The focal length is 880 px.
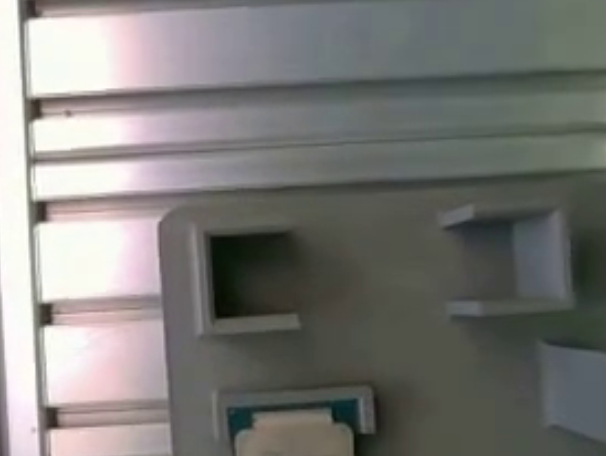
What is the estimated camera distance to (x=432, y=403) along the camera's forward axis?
13.28 inches

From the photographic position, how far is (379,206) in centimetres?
34.1

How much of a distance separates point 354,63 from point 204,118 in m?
0.062

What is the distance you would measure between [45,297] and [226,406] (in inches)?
3.24

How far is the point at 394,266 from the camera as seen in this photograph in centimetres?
33.9

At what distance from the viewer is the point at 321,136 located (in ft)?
1.138

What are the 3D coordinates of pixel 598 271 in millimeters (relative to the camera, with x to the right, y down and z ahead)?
(112, 17, 349)

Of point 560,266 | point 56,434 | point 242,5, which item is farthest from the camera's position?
point 242,5

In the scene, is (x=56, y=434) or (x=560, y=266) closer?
(x=560, y=266)

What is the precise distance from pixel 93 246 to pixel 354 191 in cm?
10.3

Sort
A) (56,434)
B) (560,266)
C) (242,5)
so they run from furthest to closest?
(242,5), (56,434), (560,266)

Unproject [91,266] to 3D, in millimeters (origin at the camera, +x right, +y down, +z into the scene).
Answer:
(-82, 15, 333)

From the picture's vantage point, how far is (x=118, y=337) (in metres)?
0.332

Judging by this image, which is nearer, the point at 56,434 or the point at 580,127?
the point at 56,434

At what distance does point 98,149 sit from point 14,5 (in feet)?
0.213

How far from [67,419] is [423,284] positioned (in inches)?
5.77

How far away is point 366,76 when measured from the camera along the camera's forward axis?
13.77 inches

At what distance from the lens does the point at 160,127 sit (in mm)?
340

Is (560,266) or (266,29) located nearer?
(560,266)

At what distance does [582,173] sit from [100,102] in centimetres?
19.0

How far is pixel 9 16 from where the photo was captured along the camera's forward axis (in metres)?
0.335

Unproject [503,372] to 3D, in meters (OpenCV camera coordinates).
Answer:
(0.075, 0.055, 0.341)

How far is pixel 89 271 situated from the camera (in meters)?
0.333
